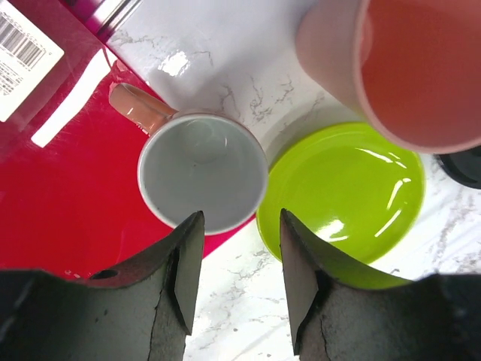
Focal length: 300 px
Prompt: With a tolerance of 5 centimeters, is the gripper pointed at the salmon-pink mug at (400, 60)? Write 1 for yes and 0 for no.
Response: 0

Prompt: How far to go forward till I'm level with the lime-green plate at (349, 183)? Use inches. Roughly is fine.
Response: 3 inches

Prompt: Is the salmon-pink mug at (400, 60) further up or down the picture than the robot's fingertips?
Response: up

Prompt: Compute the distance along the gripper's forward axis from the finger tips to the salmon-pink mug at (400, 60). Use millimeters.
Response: 94 millimeters

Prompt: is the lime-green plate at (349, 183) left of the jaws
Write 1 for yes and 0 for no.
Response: 0

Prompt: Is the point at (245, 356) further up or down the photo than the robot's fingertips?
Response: down

